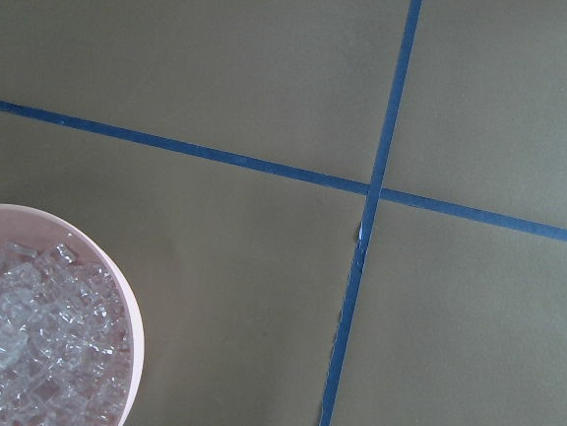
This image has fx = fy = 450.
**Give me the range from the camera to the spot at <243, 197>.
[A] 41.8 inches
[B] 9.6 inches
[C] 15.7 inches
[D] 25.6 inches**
[C]

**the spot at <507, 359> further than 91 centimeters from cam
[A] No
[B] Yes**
[A]

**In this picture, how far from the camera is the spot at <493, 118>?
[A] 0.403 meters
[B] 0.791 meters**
[A]

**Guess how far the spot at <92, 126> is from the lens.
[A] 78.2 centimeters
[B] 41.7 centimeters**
[B]

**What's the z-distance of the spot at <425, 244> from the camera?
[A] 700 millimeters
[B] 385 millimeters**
[B]

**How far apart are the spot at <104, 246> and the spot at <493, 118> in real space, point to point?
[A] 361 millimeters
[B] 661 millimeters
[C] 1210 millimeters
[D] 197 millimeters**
[A]

